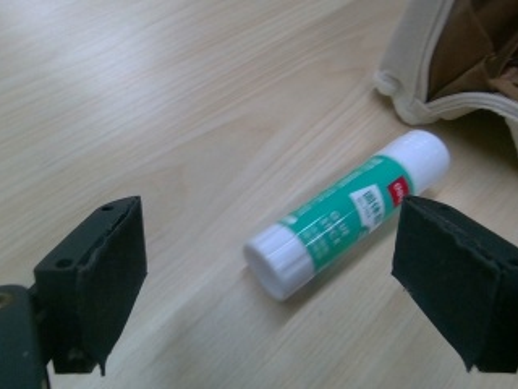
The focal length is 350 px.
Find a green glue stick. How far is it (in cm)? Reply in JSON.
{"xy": [301, 243], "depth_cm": 12.7}
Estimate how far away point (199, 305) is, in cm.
14.0
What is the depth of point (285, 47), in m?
0.235
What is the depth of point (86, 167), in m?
0.177
